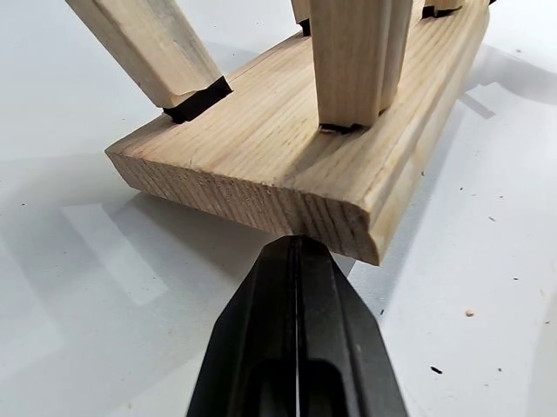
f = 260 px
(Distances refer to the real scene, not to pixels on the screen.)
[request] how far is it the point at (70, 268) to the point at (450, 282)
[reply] 0.189 metres
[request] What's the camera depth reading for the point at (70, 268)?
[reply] 0.127 metres
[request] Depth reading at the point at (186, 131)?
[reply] 0.123 metres
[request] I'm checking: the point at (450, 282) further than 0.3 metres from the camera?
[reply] No
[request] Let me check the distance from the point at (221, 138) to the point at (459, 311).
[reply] 0.137 metres
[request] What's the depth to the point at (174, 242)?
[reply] 0.140 metres
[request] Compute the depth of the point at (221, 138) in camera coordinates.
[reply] 0.109 metres
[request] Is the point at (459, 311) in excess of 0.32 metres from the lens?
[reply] No
